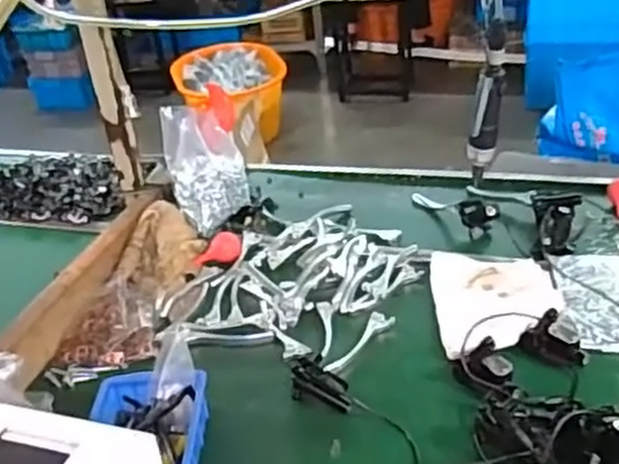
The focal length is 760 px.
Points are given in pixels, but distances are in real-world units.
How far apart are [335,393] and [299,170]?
25.93 inches

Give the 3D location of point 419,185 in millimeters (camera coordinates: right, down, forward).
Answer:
(211, -89, 1459)

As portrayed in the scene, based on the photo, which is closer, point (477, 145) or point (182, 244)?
point (477, 145)

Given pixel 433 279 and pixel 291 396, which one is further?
pixel 433 279

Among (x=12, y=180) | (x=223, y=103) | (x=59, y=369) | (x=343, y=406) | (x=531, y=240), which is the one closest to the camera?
(x=343, y=406)

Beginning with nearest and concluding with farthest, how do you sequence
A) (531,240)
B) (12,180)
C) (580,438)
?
1. (580,438)
2. (531,240)
3. (12,180)

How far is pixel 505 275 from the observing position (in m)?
1.117

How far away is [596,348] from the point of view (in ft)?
3.205

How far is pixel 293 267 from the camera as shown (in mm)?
1196

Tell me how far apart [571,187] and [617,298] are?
1.125ft

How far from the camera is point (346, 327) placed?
1.054 metres

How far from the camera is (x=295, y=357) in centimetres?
101.8

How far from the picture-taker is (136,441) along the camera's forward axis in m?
0.609

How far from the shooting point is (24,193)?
4.777ft

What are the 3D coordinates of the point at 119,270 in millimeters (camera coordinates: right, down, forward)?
(-298, 60, 1189)

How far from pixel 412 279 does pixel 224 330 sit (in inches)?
11.62

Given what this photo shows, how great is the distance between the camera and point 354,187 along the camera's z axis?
1.443m

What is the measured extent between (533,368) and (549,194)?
16.58 inches

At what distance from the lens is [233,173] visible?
132.3 cm

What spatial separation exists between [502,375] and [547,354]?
8.3 centimetres

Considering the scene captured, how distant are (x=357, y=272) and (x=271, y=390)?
258mm

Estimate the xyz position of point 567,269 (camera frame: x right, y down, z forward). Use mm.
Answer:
(375, 54, 1097)

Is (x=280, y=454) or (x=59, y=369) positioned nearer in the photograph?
(x=280, y=454)
